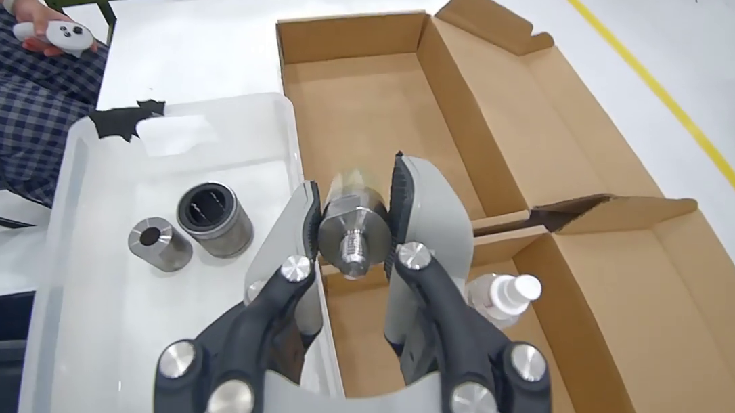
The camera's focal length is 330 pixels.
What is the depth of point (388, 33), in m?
0.466
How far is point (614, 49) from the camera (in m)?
1.705
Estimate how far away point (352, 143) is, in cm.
41.0
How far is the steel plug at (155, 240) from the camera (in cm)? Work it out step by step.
True size ~ 5.9 cm
Opposite edges: (134, 226), (188, 262)
Size in pixels = sqrt((188 - 134)**2 + (262 - 226)**2) = 65 px
Depth = focal length * true size / size in pixels = 330 * 5.9 / 65 = 30.0 cm
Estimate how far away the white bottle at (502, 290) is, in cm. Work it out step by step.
True size ~ 3.4 cm
Opposite edges: (485, 274), (524, 311)
Size in pixels = sqrt((524 - 485)**2 + (311 - 274)**2) = 54 px
Depth = focal length * true size / size in pixels = 330 * 3.4 / 54 = 20.8 cm
